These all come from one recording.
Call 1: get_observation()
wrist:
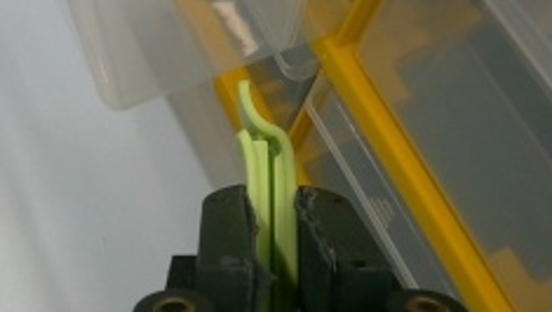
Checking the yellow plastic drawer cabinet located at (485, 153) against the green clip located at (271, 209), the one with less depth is the green clip.
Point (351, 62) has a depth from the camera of 20cm.
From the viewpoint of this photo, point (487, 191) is 16cm away.
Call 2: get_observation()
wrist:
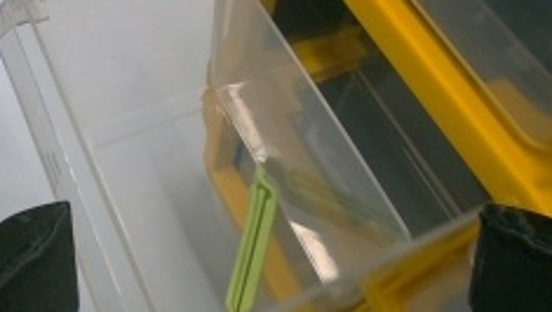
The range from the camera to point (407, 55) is 15cm.
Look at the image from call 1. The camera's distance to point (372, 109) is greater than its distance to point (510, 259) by 3cm.
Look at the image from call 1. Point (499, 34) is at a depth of 14cm.
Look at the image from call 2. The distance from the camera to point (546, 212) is 13cm.
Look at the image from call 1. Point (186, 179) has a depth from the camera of 29cm.
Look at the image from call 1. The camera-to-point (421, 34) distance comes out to 17cm.
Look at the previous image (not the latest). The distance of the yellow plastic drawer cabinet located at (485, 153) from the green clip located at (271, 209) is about 10cm.
